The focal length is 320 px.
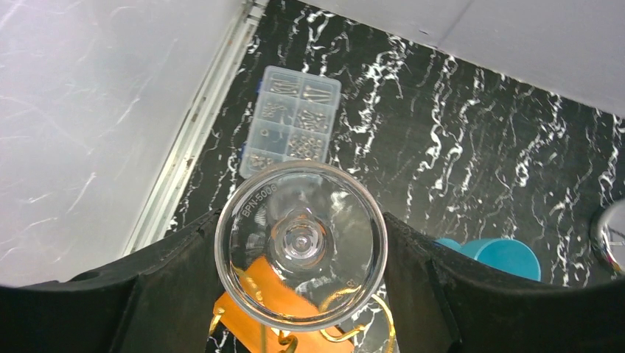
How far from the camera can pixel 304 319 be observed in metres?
0.126

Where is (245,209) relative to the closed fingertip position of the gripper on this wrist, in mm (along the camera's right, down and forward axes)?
(-24, -5, -14)

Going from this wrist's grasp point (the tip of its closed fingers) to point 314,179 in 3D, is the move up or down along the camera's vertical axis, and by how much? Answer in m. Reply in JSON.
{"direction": "up", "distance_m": 0.018}

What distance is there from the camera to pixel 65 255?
42.8 centimetres

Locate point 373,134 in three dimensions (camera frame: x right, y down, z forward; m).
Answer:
(0.122, -0.082, 0.583)

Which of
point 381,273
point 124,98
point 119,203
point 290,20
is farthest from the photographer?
point 290,20

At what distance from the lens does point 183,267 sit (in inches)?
3.75

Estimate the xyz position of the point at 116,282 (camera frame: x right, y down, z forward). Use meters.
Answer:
(-0.040, 0.021, 0.066)

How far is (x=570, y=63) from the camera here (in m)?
0.541

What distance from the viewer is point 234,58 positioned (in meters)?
0.608

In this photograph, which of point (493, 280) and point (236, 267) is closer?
point (493, 280)

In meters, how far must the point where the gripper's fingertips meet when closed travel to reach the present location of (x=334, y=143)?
0.440

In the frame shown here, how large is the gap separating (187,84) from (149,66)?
127 millimetres

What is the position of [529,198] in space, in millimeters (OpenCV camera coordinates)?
(406, 35, 574)

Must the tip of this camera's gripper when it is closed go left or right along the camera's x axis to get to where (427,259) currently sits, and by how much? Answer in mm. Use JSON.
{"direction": "right", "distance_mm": 36}

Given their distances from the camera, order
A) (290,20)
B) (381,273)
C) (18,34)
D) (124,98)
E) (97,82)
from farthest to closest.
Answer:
(290,20) > (124,98) > (97,82) > (18,34) > (381,273)

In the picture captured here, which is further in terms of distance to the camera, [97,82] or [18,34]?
[97,82]

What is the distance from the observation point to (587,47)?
0.504 metres

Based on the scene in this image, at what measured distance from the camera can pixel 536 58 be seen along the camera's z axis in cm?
55.6

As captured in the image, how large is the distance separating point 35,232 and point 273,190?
1.240 ft

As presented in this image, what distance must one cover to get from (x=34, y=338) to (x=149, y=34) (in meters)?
0.468

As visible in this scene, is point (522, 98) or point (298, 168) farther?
point (522, 98)

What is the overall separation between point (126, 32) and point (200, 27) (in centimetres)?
18.7

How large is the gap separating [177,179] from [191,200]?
2.18 inches

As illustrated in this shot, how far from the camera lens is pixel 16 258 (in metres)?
0.350

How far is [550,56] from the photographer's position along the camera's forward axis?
1.780 feet

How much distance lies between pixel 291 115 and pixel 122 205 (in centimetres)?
31.5
